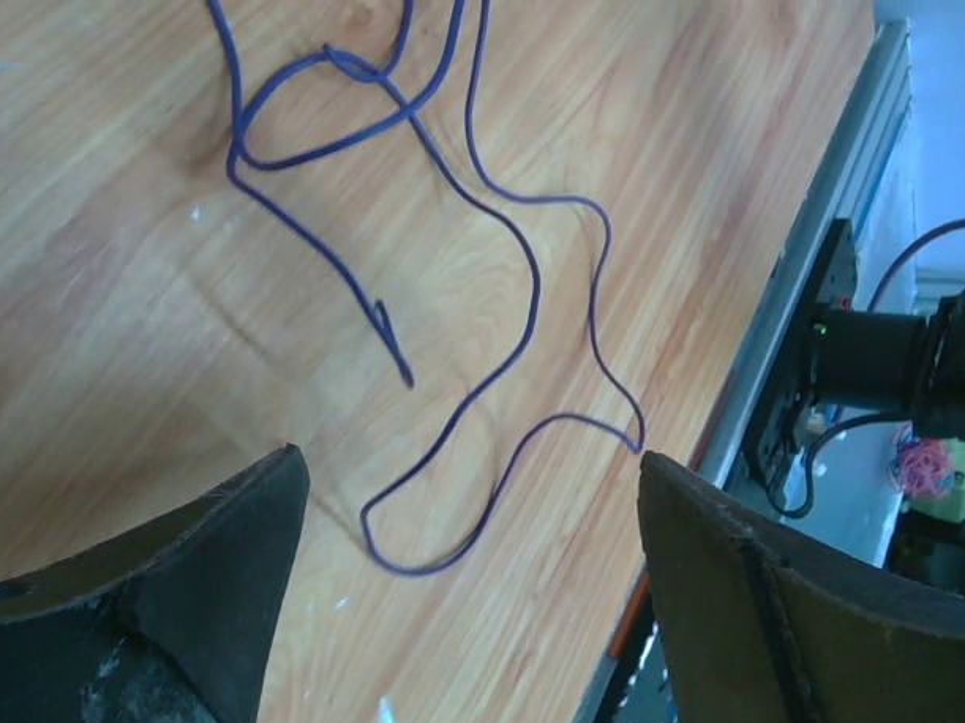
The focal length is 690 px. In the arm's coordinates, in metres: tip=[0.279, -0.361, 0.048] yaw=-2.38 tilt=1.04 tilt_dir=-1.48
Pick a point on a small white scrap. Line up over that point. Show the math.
Small white scrap: at (386, 709)
Going straight down, the gripper lands at: (349, 433)
Offset right in the image ≈ 0.015 m
Offset up in the image ≈ -0.087 m
Image right, in the arm's axes = (cos(yaw), sin(yaw)) = (cos(-2.38), sin(-2.38)) = (-0.724, -0.690)
Image up, in the arm's axes = (-sin(yaw), cos(yaw)) = (0.690, -0.724)
Move = offset right * image right + offset up * image up = 0.015 * (-0.724, -0.690) + (-0.087) * (0.690, -0.724) = (-0.071, 0.053) m
Goal = tip + move = (0.279, -0.361) + (-0.071, 0.053) = (0.208, -0.308) m
Distance to move = sqrt((-0.071)^2 + 0.053^2) = 0.089 m
Lined up to begin with (within 0.02 m)? 0.089 >= 0.02, so no
